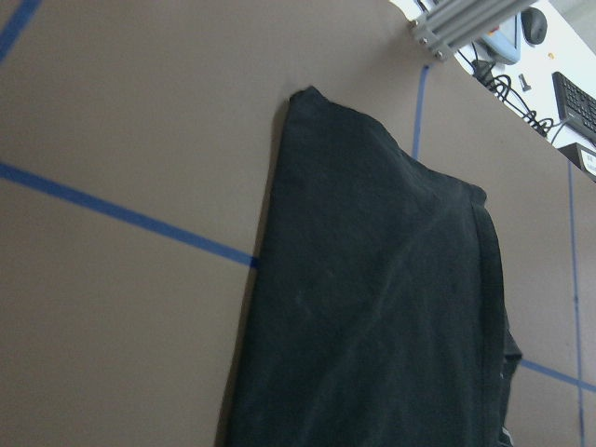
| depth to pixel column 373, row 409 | 39.0 cm |
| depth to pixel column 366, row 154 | 44.1 cm |
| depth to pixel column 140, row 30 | 34.7 cm |
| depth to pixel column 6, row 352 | 25.0 cm |
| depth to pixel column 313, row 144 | 41.9 cm |
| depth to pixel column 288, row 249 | 37.9 cm |
